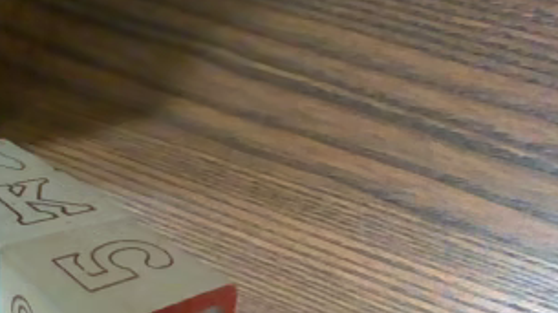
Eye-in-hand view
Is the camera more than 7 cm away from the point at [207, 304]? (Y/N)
Y
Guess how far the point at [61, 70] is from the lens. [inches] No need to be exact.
About 7 in
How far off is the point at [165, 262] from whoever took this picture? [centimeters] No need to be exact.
About 10 cm
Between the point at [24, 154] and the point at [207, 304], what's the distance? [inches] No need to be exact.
About 3 in
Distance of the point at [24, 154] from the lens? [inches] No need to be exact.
About 5 in
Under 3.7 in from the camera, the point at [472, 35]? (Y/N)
N
